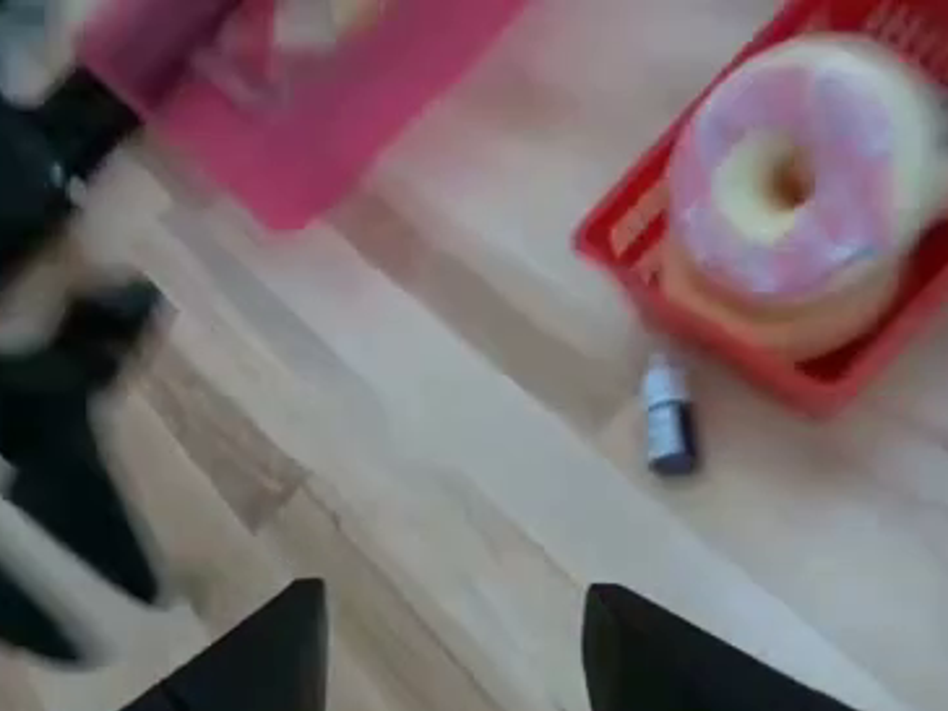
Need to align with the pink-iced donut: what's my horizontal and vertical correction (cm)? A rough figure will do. Right: 12 cm, then up: 5 cm.
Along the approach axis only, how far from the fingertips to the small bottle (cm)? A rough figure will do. 21 cm.
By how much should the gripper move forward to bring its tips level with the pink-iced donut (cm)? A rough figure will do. 19 cm.
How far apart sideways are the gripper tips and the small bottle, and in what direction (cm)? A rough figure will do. Right: 10 cm.
